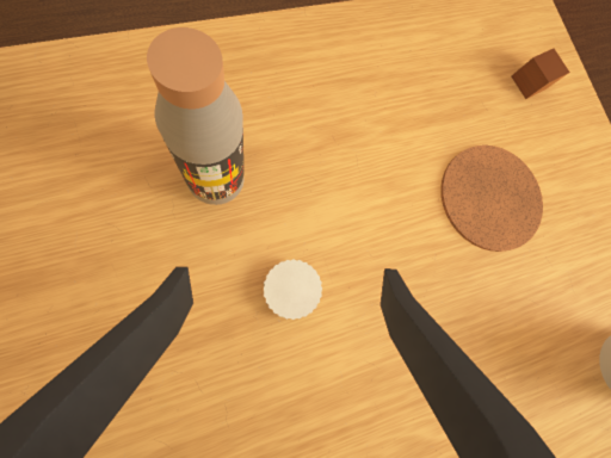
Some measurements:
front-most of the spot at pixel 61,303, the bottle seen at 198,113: The bottle seen at 198,113.
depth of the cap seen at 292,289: 0.261 m.
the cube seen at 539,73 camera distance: 0.326 m.
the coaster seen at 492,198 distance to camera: 0.316 m.
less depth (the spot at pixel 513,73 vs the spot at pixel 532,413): The spot at pixel 532,413.
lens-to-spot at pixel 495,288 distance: 0.303 m.
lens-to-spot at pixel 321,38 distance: 0.325 m.
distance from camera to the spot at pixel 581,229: 0.330 m.
